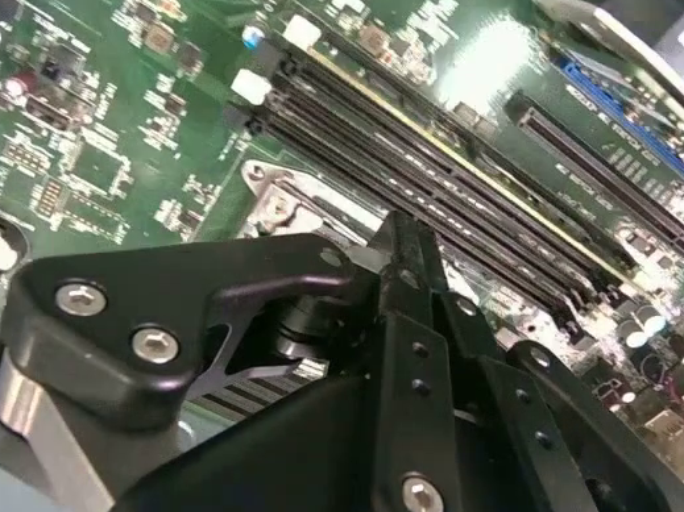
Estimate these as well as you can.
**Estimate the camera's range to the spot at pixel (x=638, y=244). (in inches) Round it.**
7 in

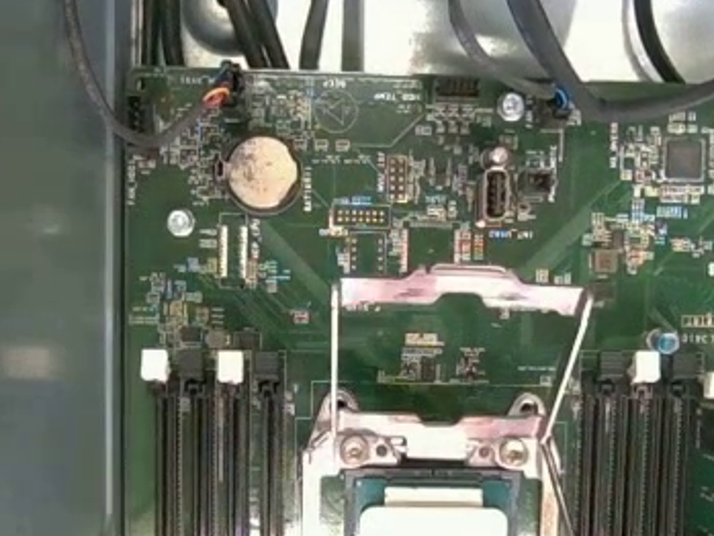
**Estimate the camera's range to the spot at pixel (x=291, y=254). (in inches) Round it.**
9 in

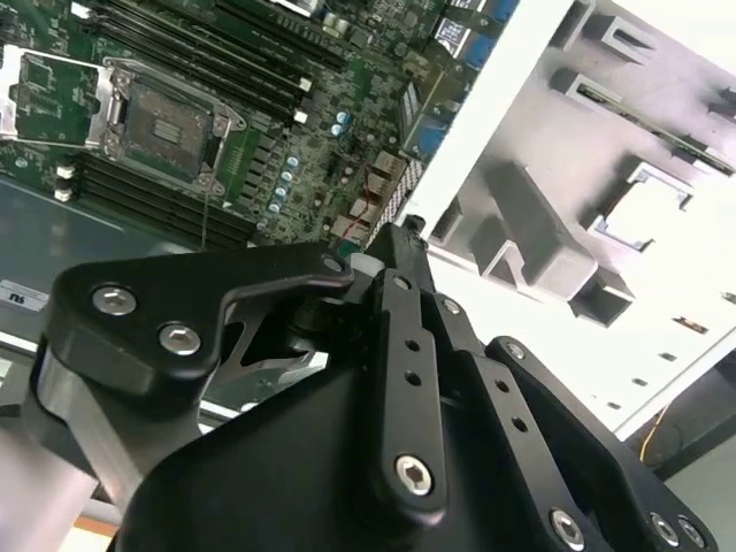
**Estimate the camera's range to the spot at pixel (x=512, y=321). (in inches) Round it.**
17 in

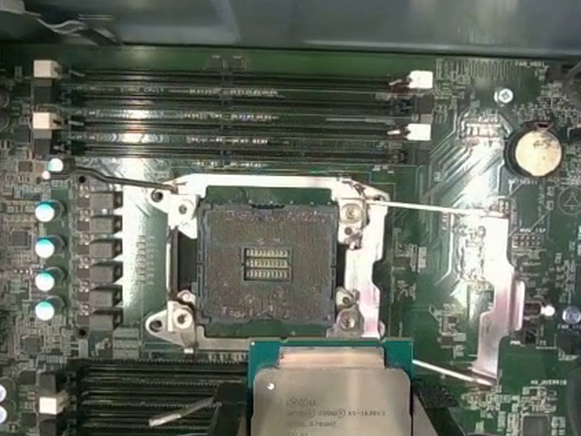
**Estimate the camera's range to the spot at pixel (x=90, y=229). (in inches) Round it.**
9 in

